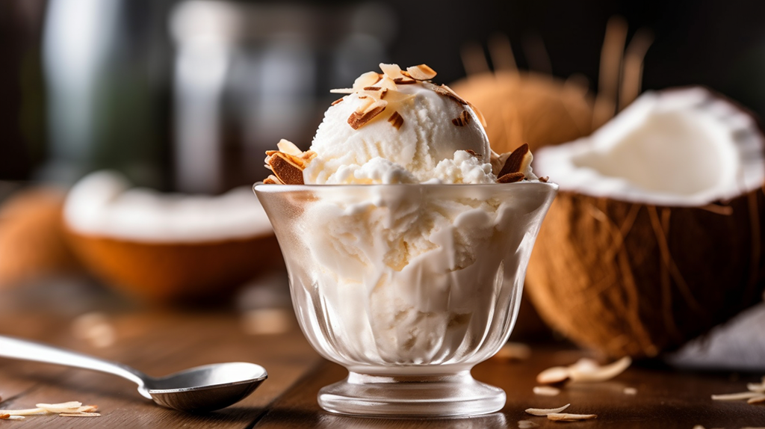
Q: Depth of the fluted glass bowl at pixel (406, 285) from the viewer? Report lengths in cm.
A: Around 36.2 cm.
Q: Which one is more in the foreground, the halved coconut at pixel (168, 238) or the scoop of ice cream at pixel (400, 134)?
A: The closer one is the scoop of ice cream.
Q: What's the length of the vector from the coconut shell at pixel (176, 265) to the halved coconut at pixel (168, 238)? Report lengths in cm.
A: Just about 1.6 cm.
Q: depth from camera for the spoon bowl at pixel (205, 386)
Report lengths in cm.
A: About 37.1 cm from the camera.
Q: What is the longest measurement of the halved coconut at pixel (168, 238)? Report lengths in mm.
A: I'd put the halved coconut at pixel (168, 238) at 116 mm.
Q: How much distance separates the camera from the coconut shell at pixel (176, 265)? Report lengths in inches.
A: I'd say 25.3 in.
